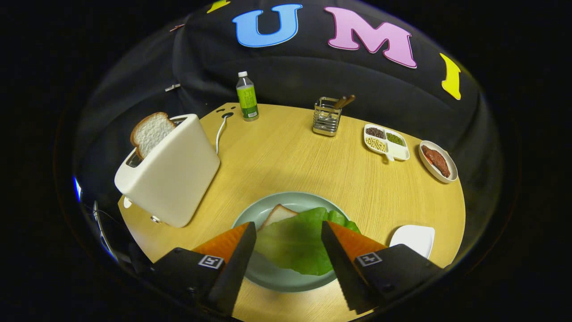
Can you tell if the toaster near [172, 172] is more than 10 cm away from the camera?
yes
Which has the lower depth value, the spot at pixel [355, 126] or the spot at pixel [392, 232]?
the spot at pixel [392, 232]
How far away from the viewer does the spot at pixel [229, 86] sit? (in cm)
roughly 60.8 cm
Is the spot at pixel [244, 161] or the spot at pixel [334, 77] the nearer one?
the spot at pixel [244, 161]
